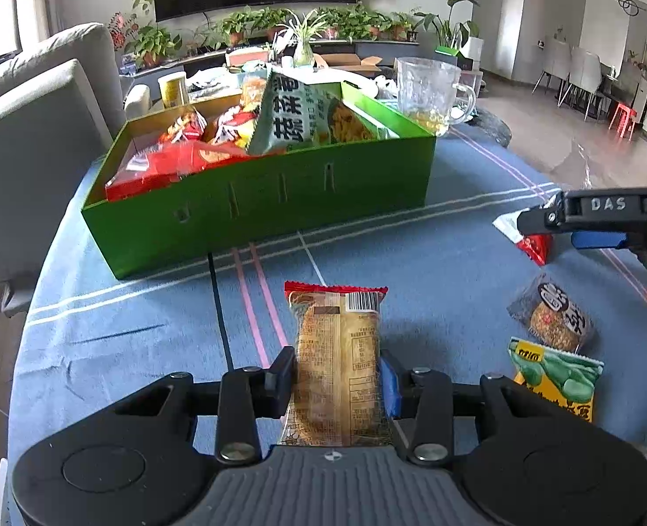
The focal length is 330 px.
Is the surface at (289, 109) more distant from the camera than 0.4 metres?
no
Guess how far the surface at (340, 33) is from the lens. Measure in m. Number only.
2.11
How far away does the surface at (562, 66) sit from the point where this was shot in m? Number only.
2.58
